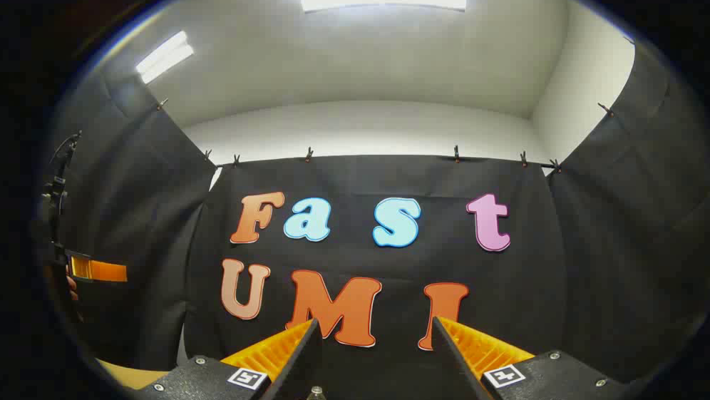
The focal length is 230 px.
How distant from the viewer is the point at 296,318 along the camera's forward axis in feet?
2.40

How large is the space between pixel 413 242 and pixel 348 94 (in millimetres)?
2409

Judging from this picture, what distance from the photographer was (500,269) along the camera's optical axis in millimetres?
687

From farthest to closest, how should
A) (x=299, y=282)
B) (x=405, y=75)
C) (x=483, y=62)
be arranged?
(x=405, y=75) → (x=483, y=62) → (x=299, y=282)

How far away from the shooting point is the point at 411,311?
683mm

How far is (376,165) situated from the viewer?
109.6 cm

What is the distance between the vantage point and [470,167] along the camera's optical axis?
39.16 inches

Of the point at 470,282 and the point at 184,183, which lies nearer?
the point at 470,282

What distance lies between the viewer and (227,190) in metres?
1.19

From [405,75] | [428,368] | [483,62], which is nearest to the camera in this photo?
[428,368]

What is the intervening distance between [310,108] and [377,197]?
2.25 metres

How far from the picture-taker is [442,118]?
89.08 inches

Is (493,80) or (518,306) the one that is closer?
(518,306)

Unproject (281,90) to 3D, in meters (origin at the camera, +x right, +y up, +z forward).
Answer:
(-0.959, 1.591, 2.479)

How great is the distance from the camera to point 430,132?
7.080ft

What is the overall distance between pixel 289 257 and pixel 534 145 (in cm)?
263.1

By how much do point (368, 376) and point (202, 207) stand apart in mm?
1242

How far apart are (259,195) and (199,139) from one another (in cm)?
281.8

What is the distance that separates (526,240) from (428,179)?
534 mm

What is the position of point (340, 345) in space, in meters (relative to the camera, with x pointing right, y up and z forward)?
(-0.066, -0.585, 0.661)

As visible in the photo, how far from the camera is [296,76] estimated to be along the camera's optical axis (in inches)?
89.35

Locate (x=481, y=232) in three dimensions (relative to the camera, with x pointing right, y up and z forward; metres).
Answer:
(0.491, -0.138, 0.783)

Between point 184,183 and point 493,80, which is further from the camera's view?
point 493,80
